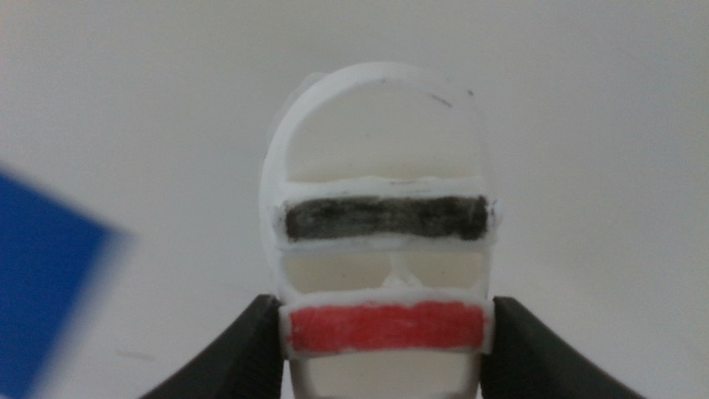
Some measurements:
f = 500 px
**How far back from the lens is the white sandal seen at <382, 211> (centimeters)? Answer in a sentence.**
In this image, the depth of the white sandal seen at <382, 211> is roughly 9.8 centimetres.

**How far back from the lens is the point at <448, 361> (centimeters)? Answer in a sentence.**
In this image, the depth of the point at <448, 361> is roughly 10.3 centimetres.

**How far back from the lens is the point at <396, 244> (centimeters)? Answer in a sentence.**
In this image, the depth of the point at <396, 244> is roughly 9.8 centimetres.

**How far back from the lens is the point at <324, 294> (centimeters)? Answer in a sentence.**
In this image, the depth of the point at <324, 294> is roughly 9.9 centimetres.

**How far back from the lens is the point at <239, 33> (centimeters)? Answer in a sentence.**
In this image, the depth of the point at <239, 33> is roughly 23.6 centimetres.

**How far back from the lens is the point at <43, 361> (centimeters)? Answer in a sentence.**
In this image, the depth of the point at <43, 361> is roughly 23.9 centimetres.

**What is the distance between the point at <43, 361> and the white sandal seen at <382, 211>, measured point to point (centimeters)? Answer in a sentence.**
The point at <43, 361> and the white sandal seen at <382, 211> are 22.1 centimetres apart.

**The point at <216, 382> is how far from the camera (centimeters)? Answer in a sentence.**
Relative to the camera, the point at <216, 382> sits at a depth of 7.8 centimetres.

